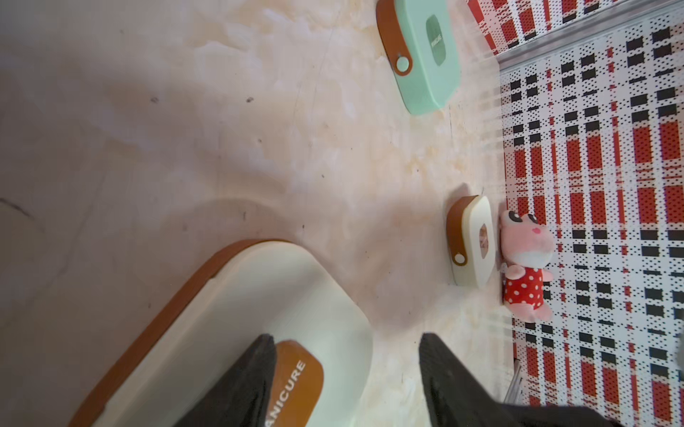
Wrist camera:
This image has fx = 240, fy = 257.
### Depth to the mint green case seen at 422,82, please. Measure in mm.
Around 217 mm.

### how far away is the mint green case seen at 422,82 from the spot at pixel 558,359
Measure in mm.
Around 715 mm.

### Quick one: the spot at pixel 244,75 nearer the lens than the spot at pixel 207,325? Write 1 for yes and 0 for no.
0

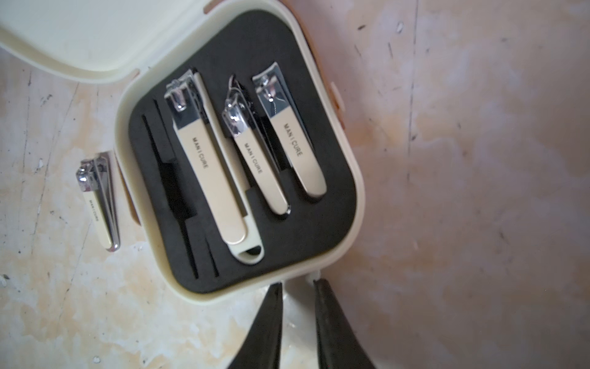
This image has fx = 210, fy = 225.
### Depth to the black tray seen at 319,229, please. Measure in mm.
Around 86 mm.

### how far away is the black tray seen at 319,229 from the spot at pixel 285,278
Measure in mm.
Around 27 mm.

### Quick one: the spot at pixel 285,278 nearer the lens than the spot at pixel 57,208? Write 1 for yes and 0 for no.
1

